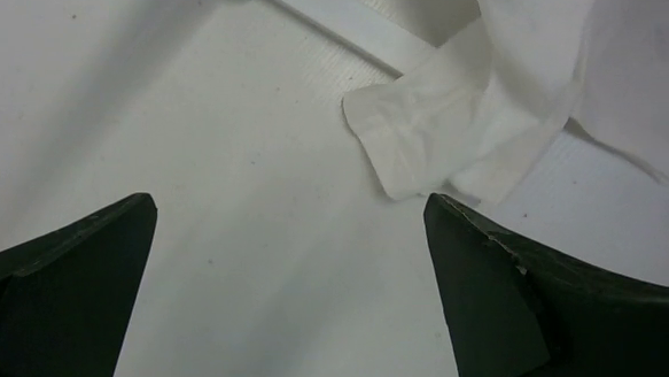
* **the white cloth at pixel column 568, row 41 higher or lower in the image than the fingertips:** higher
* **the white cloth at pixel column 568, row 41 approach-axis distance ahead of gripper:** 0.129 meters
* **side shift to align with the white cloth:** 0.157 meters to the right
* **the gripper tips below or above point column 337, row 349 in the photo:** above
